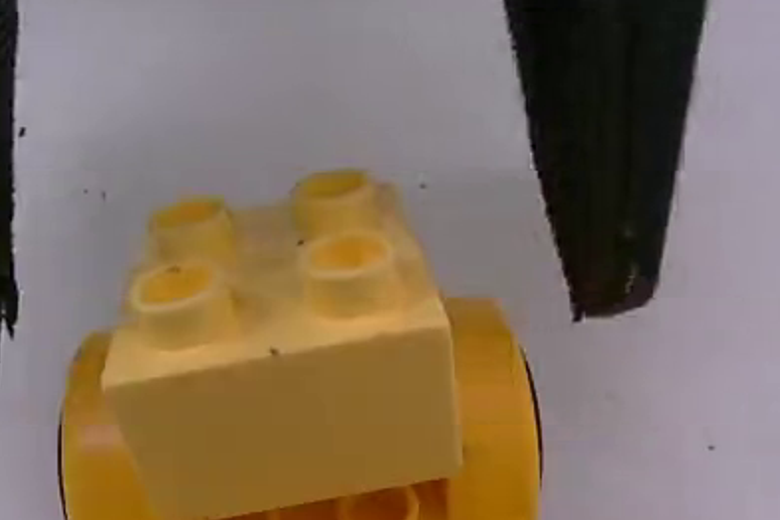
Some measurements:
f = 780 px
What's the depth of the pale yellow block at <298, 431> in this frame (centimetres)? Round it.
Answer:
8
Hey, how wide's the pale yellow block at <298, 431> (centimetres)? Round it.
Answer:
3
